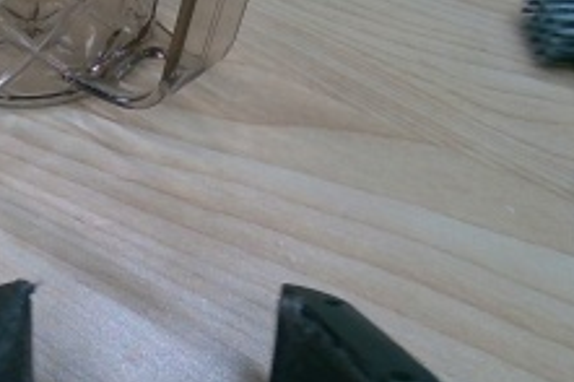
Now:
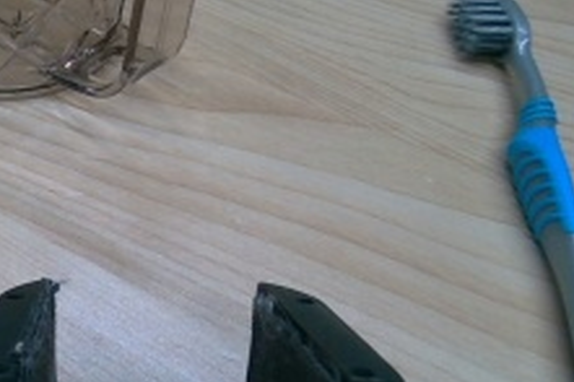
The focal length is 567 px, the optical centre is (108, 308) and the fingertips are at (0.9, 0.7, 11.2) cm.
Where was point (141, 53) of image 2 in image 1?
[186, 60]
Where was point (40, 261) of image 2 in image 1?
[62, 302]
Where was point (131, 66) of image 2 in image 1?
[173, 74]
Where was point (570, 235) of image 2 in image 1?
out of view
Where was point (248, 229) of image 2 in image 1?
[303, 268]
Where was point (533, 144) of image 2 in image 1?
out of view
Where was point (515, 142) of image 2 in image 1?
out of view
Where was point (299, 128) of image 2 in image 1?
[358, 145]
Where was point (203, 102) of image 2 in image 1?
[248, 113]
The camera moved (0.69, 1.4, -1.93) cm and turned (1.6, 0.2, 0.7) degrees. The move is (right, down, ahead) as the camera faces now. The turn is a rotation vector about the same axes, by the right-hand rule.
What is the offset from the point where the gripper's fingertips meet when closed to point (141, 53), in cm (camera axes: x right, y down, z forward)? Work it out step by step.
Match in image 1: (186, 60)
Lens distortion: small
Corrected for the turn = (186, 60) rotated by (-1.6, -0.2, -0.7) degrees = (180, 78)
Parallax in x = 180 - 141 = 39 px
Pixels from centre = 180 - 108 = 72 px
Depth = (focal length · move right - pixels from centre · move ahead) / parallax = (567 · 0.69 - 72 · (-1.93)) / 39 = (391.23 - (-138.96)) / 39 = 530.19 / 39 = 13.6 cm
Right of the camera = (x - centre x) · depth / focal length = (141 - 108) · 13.6 / 567 = 0.8 cm
Down from the camera = (y - centre y) · depth / focal length = (53 - 308) · 13.6 / 567 = -6.1 cm
Offset = (right, down, depth) - fingertips = (0.8, -6.1, 13.6) - (0.9, 0.7, 11.2) = (-0.1, -6.8, 2.4) cm
If I closed now, would that point be between the fingertips? no
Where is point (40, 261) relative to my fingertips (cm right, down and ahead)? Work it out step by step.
Match in image 1: (62, 302)
Lens distortion: small
Corrected for the turn = (62, 302) rotated by (-1.6, -0.2, -0.7) degrees = (60, 318)
Parallax in y = 318 - 261 = 57 px
Pixels from centre = 318 - 308 = 10 px
Depth = (focal length · move down - pixels from centre · move ahead) / parallax = (567 · 1.4 - 10 · (-1.93)) / 57 = (793.8 - (-19.3)) / 57 = 813.1 / 57 = 14.3 cm
Right of the camera = (x - centre x) · depth / focal length = (40 - 108) · 14.3 / 567 = -1.7 cm
Down from the camera = (y - centre y) · depth / focal length = (261 - 308) · 14.3 / 567 = -1.2 cm
Offset = (right, down, depth) - fingertips = (-1.7, -1.2, 14.3) - (0.9, 0.7, 11.2) = (-2.6, -1.9, 3.1) cm
If I closed now, would that point be between the fingertips? no
